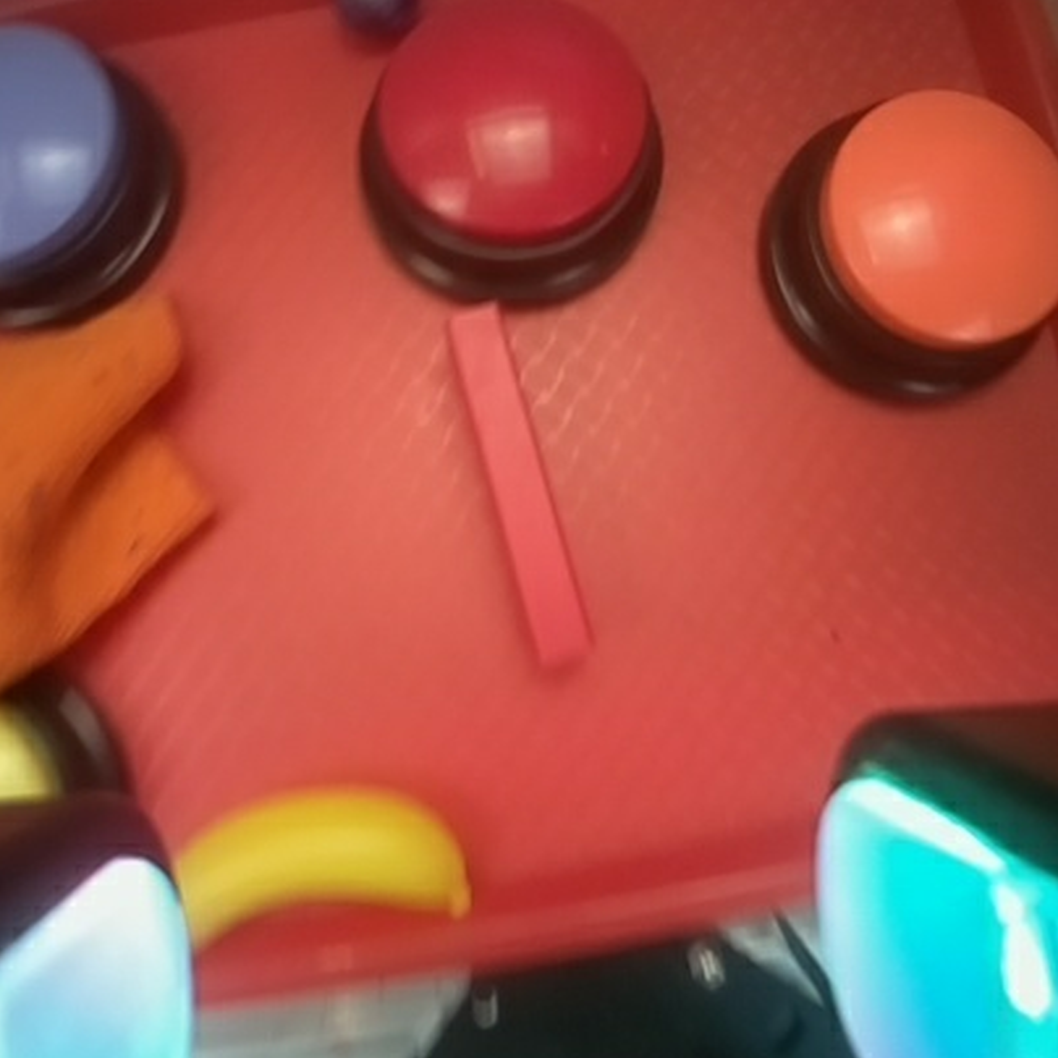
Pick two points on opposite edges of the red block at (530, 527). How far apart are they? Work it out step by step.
Actual size: about 10.3 cm
Edge pixels: (470, 311), (568, 661)
Apparent size = sqrt((568 - 470)^2 + (661 - 311)^2) = 363 px
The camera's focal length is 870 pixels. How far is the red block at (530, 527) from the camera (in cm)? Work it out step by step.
Distance from the camera = focal length * actual size / apparent size = 870 * 10.3 / 363 = 24.7 cm
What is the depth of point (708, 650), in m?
0.259
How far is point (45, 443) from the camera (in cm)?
23.1
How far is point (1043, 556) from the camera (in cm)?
26.3
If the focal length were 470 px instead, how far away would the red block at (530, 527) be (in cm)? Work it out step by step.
Distance from the camera = focal length * actual size / apparent size = 470 * 10.3 / 363 = 13.3 cm
